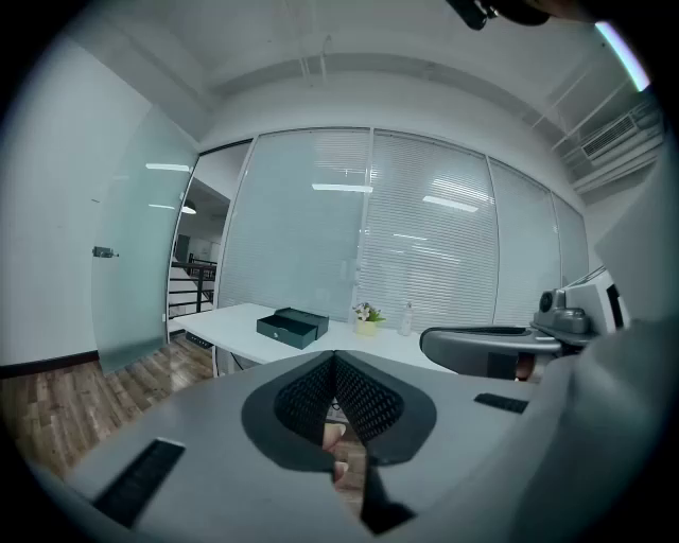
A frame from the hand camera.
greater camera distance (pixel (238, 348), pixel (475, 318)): pixel (475, 318)
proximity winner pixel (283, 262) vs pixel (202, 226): pixel (283, 262)
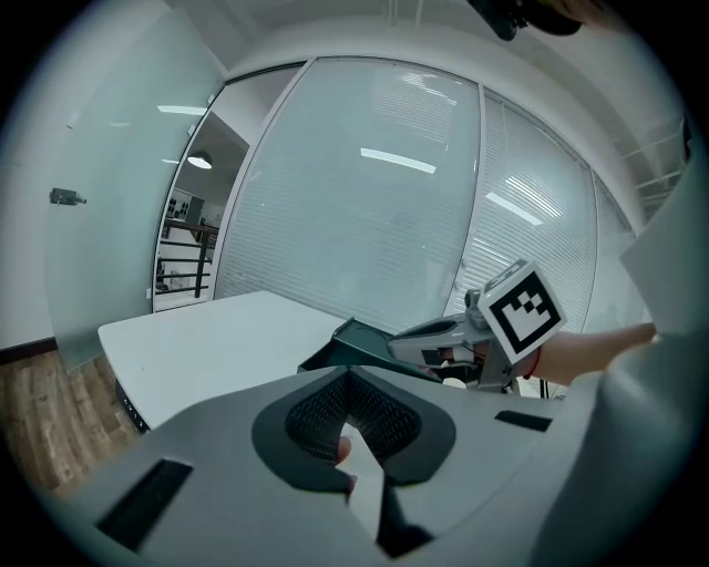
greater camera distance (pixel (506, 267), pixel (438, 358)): pixel (506, 267)
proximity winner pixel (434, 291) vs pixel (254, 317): pixel (254, 317)
